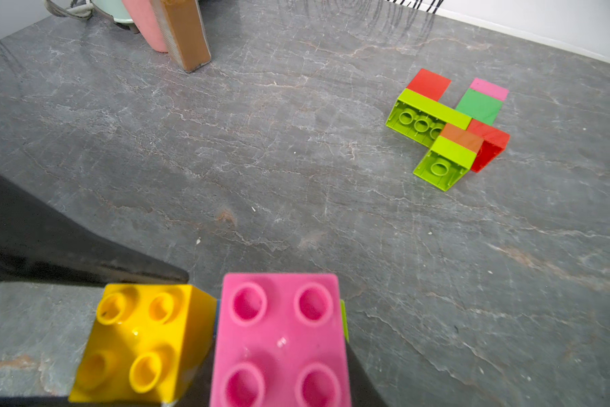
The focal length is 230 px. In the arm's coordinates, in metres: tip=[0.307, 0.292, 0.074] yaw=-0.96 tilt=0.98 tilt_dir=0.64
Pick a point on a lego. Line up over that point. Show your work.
Lego: at (281, 363)
Going straight down, the gripper lands at: (279, 332)
Gap right in the image ≈ 0.003 m
Gap up in the image ≈ -0.007 m
Image right, in the arm's axes = (cos(yaw), sin(yaw)) = (cos(-0.96), sin(-0.96)) = (0.574, -0.819)
Image up, in the arm's axes = (-sin(yaw), cos(yaw)) = (0.819, 0.574)
Move = gap right · image right + gap up · image up = 0.003 · (0.574, -0.819) + (-0.007) · (0.819, 0.574) = (-0.004, -0.006) m
Target = tip + move = (0.307, 0.292) + (-0.004, -0.006) = (0.303, 0.286) m
Distance to move = √((-0.004)² + (-0.006)²) = 0.007 m
Lined up before moving (within 0.02 m)? 0.007 < 0.02, so yes
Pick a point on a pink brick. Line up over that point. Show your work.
Pink brick: at (480, 85)
Going straight down, the gripper lands at: (279, 332)
Gap right in the image ≈ 0.197 m
Gap up in the image ≈ 0.204 m
Image right, in the arm's axes = (cos(yaw), sin(yaw)) = (cos(-0.96), sin(-0.96)) = (0.574, -0.819)
Image up, in the arm's axes = (-sin(yaw), cos(yaw)) = (0.819, 0.574)
Move = gap right · image right + gap up · image up = 0.197 · (0.574, -0.819) + 0.204 · (0.819, 0.574) = (0.280, -0.044) m
Target = tip + move = (0.307, 0.292) + (0.280, -0.044) = (0.587, 0.248) m
Distance to move = √(0.280² + (-0.044)²) = 0.283 m
Lined up before moving (within 0.02 m)? 0.283 ≥ 0.02, so no
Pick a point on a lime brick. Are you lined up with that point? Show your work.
Lime brick: at (419, 116)
Going straight down, the gripper lands at: (279, 332)
Gap right in the image ≈ 0.136 m
Gap up in the image ≈ 0.178 m
Image right, in the arm's axes = (cos(yaw), sin(yaw)) = (cos(-0.96), sin(-0.96)) = (0.574, -0.819)
Image up, in the arm's axes = (-sin(yaw), cos(yaw)) = (0.819, 0.574)
Move = gap right · image right + gap up · image up = 0.136 · (0.574, -0.819) + 0.178 · (0.819, 0.574) = (0.224, -0.009) m
Target = tip + move = (0.307, 0.292) + (0.224, -0.009) = (0.531, 0.283) m
Distance to move = √(0.224² + (-0.009)²) = 0.224 m
Lined up (within 0.02 m)? 0.224 ≥ 0.02, so no
